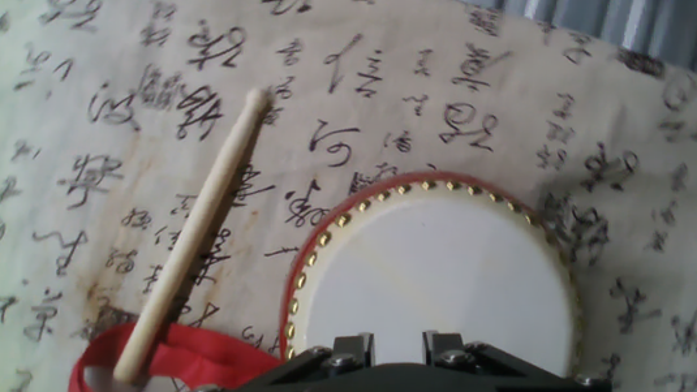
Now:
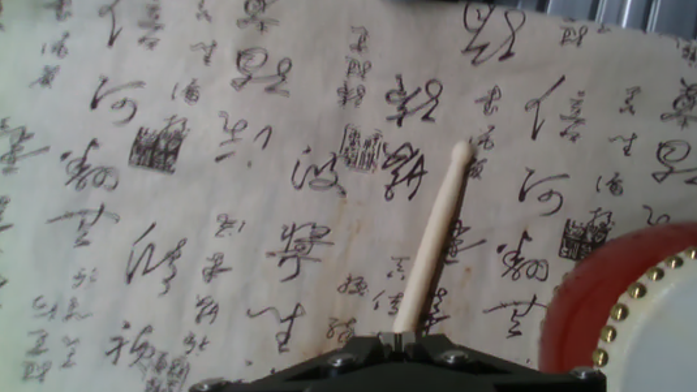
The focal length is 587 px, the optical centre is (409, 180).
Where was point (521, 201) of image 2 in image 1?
[311, 150]
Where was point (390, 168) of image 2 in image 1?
[185, 109]
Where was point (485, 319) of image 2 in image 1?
[265, 262]
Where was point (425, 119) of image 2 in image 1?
[226, 64]
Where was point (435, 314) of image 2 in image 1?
[216, 253]
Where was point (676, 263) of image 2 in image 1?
[384, 196]
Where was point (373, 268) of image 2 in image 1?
[158, 204]
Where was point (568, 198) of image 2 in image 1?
[356, 151]
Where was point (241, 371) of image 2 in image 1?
[16, 289]
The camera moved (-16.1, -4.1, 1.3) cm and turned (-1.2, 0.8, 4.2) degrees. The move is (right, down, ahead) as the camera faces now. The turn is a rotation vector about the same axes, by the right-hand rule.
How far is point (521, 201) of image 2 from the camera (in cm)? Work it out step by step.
Match in image 1: (311, 150)
Lens distortion: small
Corrected for the turn = (311, 150) rotated by (1.2, -0.8, -4.2) degrees = (300, 145)
Shift in x = 300 − 521 = -221 px
Pixels from centre = 300 − 409 = -109 px
Depth = (focal length × move right − pixels from centre × move ahead) / shift = (587 × (-16.1) − (-109) × 1.3) / (-221) = (-9450.7 − (-141.7)) / (-221) = -9309 / (-221) = 42.1 cm
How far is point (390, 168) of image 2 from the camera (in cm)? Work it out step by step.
Match in image 1: (185, 109)
Lens distortion: small
Corrected for the turn = (185, 109) rotated by (1.2, -0.8, -4.2) degrees = (170, 113)
Shift in x = 170 − 390 = -220 px
Pixels from centre = 170 − 409 = -239 px
Depth = (focal length × move right − pixels from centre × move ahead) / shift = (587 × (-16.1) − (-239) × 1.3) / (-220) = (-9450.7 − (-310.7)) / (-220) = -9140 / (-220) = 41.5 cm
